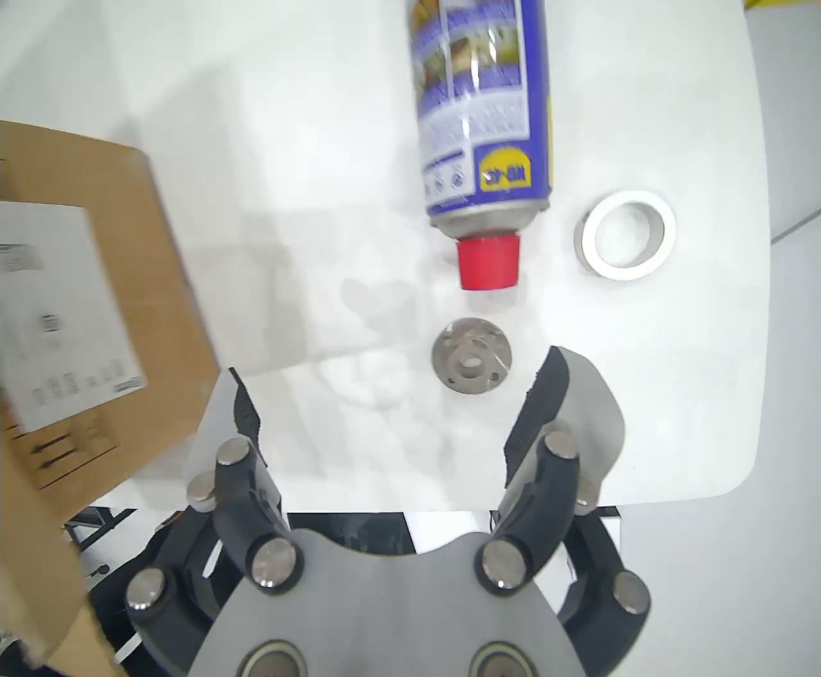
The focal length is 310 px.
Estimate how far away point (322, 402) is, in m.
0.29
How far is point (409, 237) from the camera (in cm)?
22.3
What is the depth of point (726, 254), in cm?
17.3
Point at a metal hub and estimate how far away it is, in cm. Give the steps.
Position in the image: (471, 356)
Edges: (431, 356), (511, 356)
Apparent size = 511 - 431 = 80 px
Actual size ≈ 5.9 cm
Depth = focal length · actual size / apparent size = 310 · 5.9 / 80 = 22.9 cm
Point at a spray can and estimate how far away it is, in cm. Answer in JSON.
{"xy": [477, 55], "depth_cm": 12.4}
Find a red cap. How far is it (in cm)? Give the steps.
Position in the image: (489, 261)
Edges: (458, 265), (518, 260)
Apparent size = √((518 - 458)² + (265 - 260)²) = 60 px
Actual size ≈ 3.4 cm
Depth = focal length · actual size / apparent size = 310 · 3.4 / 60 = 17.6 cm
